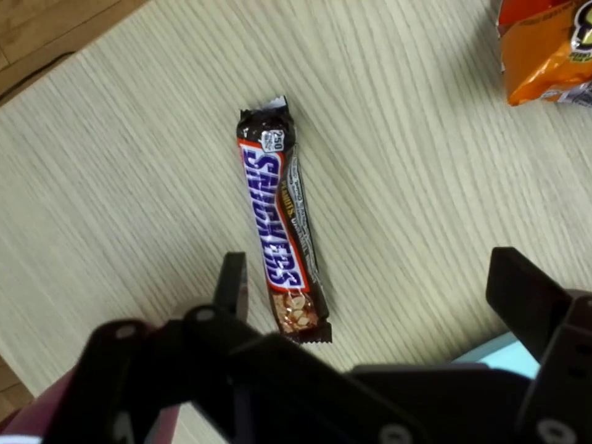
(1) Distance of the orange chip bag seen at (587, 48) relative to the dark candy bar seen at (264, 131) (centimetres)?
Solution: 13.8 centimetres
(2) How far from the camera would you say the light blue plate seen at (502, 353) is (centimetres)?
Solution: 26.6 centimetres
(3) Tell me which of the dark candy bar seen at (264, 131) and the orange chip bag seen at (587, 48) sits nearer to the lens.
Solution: The orange chip bag
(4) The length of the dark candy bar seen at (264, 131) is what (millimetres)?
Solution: 130 millimetres
